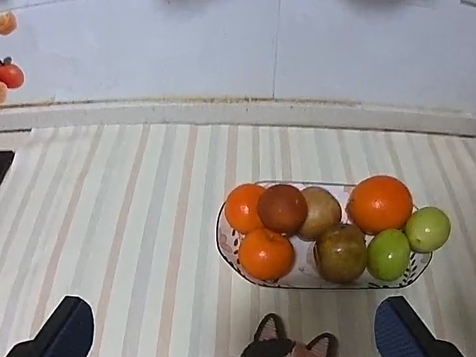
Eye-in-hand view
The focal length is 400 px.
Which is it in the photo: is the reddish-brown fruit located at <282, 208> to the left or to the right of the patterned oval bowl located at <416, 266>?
left
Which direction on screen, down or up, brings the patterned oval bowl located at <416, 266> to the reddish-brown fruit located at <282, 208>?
up
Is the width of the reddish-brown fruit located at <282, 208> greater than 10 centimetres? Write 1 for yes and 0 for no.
0
